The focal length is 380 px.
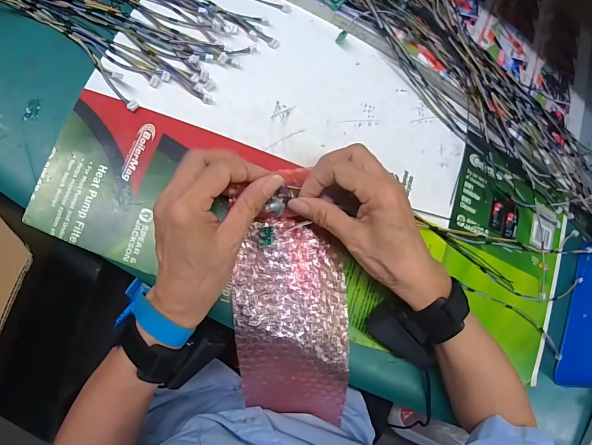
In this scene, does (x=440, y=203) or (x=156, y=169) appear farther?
(x=440, y=203)

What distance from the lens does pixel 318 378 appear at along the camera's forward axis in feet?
1.098

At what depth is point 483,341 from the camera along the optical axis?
295 mm

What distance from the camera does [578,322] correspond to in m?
0.391

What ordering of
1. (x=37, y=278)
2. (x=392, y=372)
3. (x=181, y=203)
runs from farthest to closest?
(x=37, y=278) > (x=392, y=372) > (x=181, y=203)

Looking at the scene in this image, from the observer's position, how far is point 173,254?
25.4 centimetres

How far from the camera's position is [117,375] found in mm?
254

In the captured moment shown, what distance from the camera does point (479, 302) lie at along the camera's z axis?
37.7cm

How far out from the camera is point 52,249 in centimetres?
51.9

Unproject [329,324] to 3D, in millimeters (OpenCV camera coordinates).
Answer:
(29, 88, 324)

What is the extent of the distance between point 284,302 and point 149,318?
115mm

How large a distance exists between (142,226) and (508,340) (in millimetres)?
413

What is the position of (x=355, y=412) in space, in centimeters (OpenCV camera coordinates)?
(7.9, 25.5, 46.4)

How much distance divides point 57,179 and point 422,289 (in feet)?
1.055

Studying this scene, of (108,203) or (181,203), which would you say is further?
(108,203)

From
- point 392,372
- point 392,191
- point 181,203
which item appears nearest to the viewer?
point 181,203

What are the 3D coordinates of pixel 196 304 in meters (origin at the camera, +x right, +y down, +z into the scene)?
(-0.072, 0.058, 0.263)

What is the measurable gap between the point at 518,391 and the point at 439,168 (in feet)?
0.801

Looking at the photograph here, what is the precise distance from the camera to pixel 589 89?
17.59 inches

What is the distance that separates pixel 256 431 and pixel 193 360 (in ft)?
0.271

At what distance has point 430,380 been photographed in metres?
0.341

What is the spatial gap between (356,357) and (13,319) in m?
0.549
